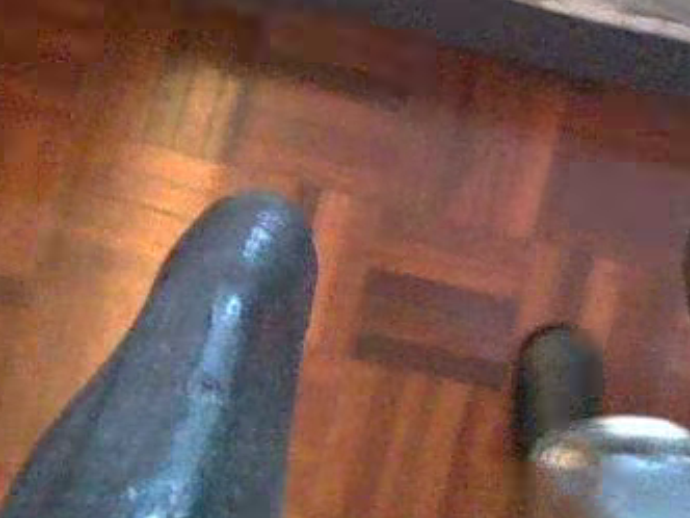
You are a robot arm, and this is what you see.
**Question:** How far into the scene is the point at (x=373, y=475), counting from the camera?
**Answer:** 68 centimeters

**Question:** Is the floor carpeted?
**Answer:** No, it's wooden parquet.

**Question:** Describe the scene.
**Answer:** The view looks down at a reddish-brown parquet floor with wood pieces laid in different directions. A dark, shiny, rounded gripper finger reaches in from the lower left, and a dark rounded shape with a pale, shiny object in front of it is at the lower right. A dark band with a pale edge crosses the top right corner, and the image is rather blurry.

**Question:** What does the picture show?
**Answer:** A blurry view of a reddish-brown parquet floor, with a dark, shiny gripper finger at the lower left and a dark rounded shape beside a pale, shiny object at the lower right.

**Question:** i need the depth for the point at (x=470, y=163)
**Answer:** 68 centimeters

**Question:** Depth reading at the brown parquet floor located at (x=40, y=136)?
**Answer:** 71 centimeters

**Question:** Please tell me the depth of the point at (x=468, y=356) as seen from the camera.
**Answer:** 68 centimeters

